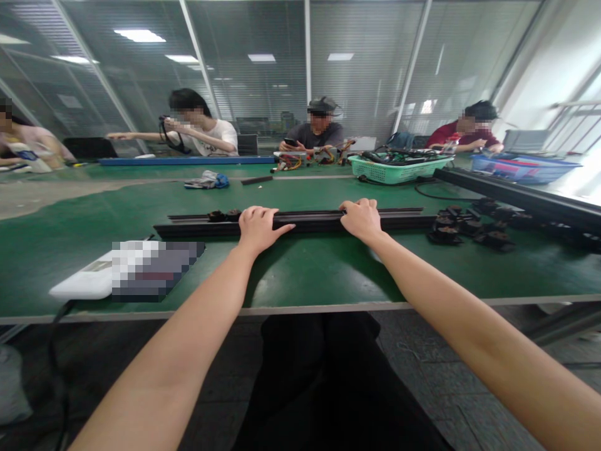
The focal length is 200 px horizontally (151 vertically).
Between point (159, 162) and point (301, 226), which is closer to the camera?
point (301, 226)

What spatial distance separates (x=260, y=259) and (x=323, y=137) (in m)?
1.71

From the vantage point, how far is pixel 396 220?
0.44m

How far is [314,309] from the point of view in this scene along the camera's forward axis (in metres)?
0.26

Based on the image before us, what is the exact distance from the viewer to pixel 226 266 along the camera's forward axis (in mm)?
284

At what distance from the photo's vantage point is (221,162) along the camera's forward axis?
4.263 ft

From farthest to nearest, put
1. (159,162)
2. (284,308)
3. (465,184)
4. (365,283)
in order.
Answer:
(159,162) > (465,184) > (365,283) > (284,308)

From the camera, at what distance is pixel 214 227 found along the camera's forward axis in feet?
1.43

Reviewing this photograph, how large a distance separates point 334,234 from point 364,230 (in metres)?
0.09

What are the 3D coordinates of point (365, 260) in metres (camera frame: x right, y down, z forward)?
(0.117, 0.085, 0.341)

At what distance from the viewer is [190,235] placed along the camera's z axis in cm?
44.0

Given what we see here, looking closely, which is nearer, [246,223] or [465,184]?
[246,223]

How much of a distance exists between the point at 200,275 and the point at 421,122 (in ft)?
22.56

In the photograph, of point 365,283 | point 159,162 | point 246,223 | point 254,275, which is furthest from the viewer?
point 159,162

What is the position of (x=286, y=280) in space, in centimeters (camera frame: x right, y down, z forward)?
(-2.2, 11.9, 31.5)

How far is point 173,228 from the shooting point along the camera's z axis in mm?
438

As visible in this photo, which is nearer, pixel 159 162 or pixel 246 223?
pixel 246 223

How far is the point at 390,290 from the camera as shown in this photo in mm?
280

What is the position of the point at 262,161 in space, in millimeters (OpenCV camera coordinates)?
(-232, -524, 1263)

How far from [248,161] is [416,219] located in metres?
1.15

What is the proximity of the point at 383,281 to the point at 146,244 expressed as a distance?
1.435 feet

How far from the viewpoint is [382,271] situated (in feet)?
1.04

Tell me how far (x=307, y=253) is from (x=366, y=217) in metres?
0.14
